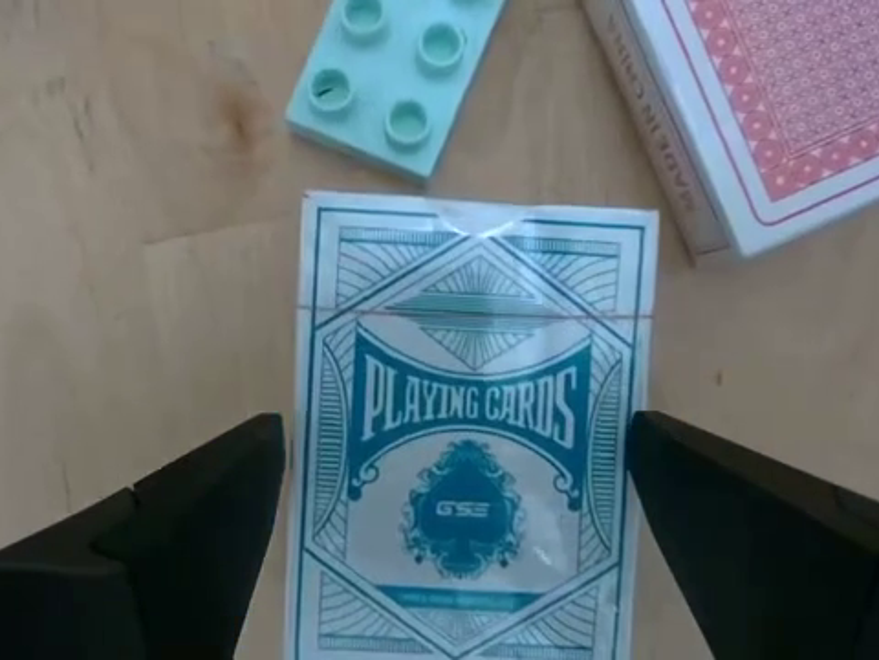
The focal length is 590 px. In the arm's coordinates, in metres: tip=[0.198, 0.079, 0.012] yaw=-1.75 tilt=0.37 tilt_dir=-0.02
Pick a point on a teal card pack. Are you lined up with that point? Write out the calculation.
Teal card pack: at (469, 439)
Where the gripper would land: (455, 433)
Gap right in the picture ≈ 0.002 m
Gap up in the picture ≈ 0.000 m
Picture right, in the arm's axes = (cos(yaw), sin(yaw)) = (cos(-1.75), sin(-1.75)) = (-0.178, -0.984)
Picture up, in the arm's axes = (-sin(yaw), cos(yaw)) = (0.984, -0.178)
Move = gap right × picture right + gap up × picture up = 0.002 × (-0.178, -0.984) + 0.000 × (0.984, -0.178) = (0.000, -0.002) m
Goal = tip + move = (0.198, 0.079) + (0.000, -0.002) = (0.198, 0.077) m
Length of the move = √(0.000² + (-0.002)²) = 0.002 m
Lined up (within 0.02 m)? 0.002 < 0.02, so yes
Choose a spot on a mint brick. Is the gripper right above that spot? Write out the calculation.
Mint brick: at (400, 74)
Where the gripper would land: (455, 433)
Gap right in the picture ≈ -0.010 m
Gap up in the picture ≈ 0.068 m
Picture right, in the arm's axes = (cos(yaw), sin(yaw)) = (cos(-1.75), sin(-1.75)) = (-0.178, -0.984)
Picture up, in the arm's axes = (-sin(yaw), cos(yaw)) = (0.984, -0.178)
Move = gap right × picture right + gap up × picture up = -0.010 × (-0.178, -0.984) + 0.068 × (0.984, -0.178) = (0.069, -0.002) m
Goal = tip + move = (0.198, 0.079) + (0.069, -0.002) = (0.267, 0.077) m
Length of the move = √(0.069² + (-0.002)²) = 0.069 m
Lined up (within 0.02 m)? 0.069 ≥ 0.02, so no
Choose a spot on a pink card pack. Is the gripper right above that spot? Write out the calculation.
Pink card pack: at (799, 101)
Where the gripper would land: (455, 433)
Gap right in the picture ≈ 0.063 m
Gap up in the picture ≈ 0.061 m
Picture right, in the arm's axes = (cos(yaw), sin(yaw)) = (cos(-1.75), sin(-1.75)) = (-0.178, -0.984)
Picture up, in the arm's axes = (-sin(yaw), cos(yaw)) = (0.984, -0.178)
Move = gap right × picture right + gap up × picture up = 0.063 × (-0.178, -0.984) + 0.061 × (0.984, -0.178) = (0.049, -0.073) m
Goal = tip + move = (0.198, 0.079) + (0.049, -0.073) = (0.247, 0.006) m
Length of the move = √(0.049² + (-0.073)²) = 0.088 m
Lined up (within 0.02 m)? 0.088 ≥ 0.02, so no
